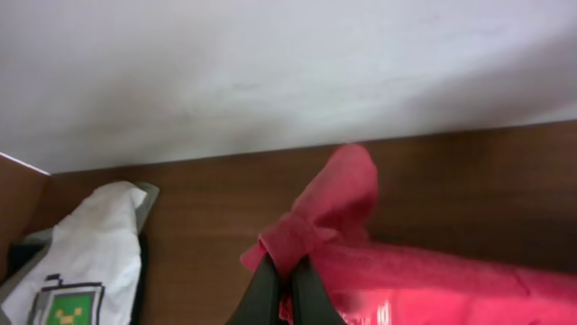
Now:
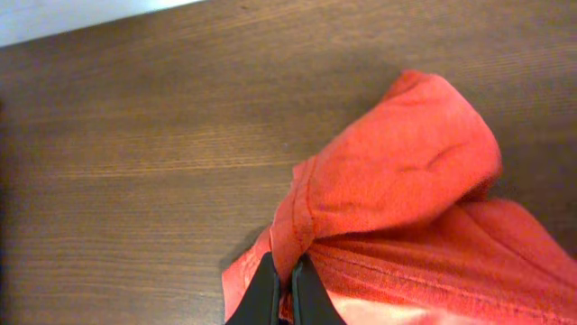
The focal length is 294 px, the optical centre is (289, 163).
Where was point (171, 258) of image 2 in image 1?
hidden
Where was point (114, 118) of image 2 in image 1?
[232, 204]
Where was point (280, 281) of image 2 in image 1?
on the gripper
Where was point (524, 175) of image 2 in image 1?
[442, 242]
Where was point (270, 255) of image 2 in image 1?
on the gripper
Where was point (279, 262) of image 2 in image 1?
on the gripper
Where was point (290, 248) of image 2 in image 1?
on the gripper
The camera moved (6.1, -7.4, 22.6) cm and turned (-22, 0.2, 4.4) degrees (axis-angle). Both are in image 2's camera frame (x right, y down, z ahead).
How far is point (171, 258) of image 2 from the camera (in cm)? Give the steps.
Match in image 1: hidden, so can't triangulate
Depth ~ 24.5 cm
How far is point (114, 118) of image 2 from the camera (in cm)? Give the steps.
Match in image 1: (232, 204)
Lens distortion: small
Without the rotation = (232, 204) rotated by (22, -0.2, -4.4) degrees = (229, 94)
Shift in x = 229 - 114 = 115 px
Pixels from centre = 229 - 289 = -60 px
Depth = (focal length * move right - pixels from centre * move ahead) / shift = (294 * 6.1 - (-60) * 22.6) / 115 = (1793.4 - (-1356)) / 115 = 3149.4 / 115 = 27.4 cm
